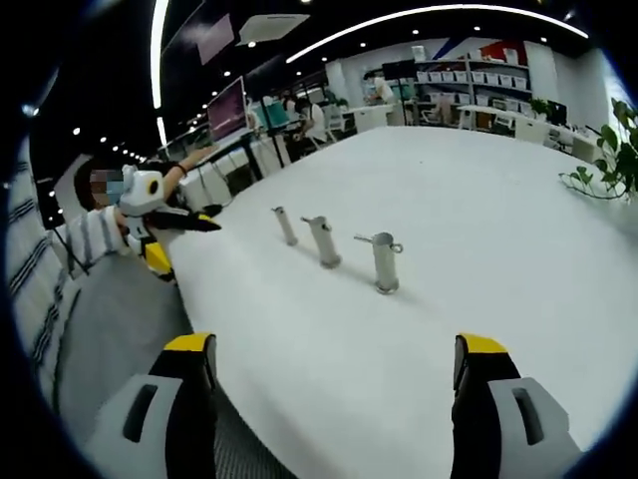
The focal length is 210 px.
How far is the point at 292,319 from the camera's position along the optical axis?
21.4 cm

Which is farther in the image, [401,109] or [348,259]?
[401,109]

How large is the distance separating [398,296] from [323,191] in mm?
323

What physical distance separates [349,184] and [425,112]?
4.011 m

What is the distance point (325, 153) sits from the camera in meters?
0.771

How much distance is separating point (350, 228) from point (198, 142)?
5613mm

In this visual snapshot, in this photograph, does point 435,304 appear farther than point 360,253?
No

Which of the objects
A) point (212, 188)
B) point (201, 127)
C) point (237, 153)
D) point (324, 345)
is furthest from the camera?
point (201, 127)

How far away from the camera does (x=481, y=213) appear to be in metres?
0.267

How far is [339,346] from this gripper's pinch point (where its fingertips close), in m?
0.061

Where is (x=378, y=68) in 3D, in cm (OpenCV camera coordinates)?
(120.9, -436.8, 379.7)

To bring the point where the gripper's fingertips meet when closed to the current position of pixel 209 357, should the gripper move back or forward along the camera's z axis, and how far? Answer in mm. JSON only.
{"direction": "back", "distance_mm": 50}

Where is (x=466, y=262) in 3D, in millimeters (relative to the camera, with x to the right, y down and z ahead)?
(158, 22, 208)

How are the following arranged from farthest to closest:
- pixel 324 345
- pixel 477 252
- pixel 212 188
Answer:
pixel 212 188 → pixel 477 252 → pixel 324 345

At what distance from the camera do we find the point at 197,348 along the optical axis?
0.240 feet

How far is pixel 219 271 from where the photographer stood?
0.318 m

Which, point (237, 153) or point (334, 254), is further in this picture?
point (237, 153)

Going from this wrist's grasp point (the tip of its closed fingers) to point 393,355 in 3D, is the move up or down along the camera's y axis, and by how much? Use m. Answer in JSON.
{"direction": "down", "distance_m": 0.033}

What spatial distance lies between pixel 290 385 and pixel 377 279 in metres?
0.137

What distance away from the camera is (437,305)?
18.1 cm

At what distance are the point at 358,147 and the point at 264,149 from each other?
1.570 m

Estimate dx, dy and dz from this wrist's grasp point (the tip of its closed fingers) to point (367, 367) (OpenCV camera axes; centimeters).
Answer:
(2.8, 4.2, 2.9)

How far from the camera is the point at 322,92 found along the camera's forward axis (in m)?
4.829

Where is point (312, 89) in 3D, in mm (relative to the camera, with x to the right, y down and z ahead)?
(-469, -4255, 4666)

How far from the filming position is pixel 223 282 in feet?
0.962

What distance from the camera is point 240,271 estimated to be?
305mm

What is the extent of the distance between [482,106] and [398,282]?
504.9 cm
